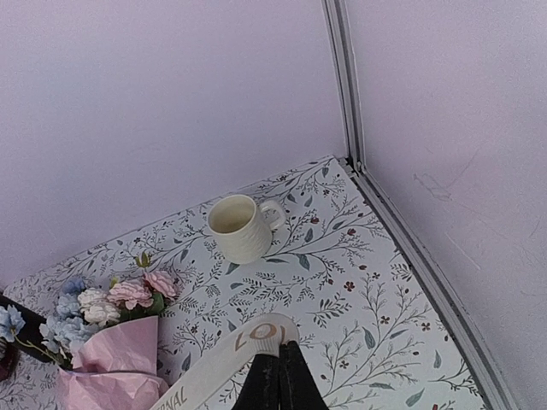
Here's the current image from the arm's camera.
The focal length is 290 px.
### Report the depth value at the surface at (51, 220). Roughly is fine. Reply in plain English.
About 57 cm from the camera.

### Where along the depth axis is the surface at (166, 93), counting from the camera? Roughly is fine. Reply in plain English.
Somewhere near 47 cm.

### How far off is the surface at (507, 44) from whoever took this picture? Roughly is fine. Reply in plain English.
About 17 cm from the camera.

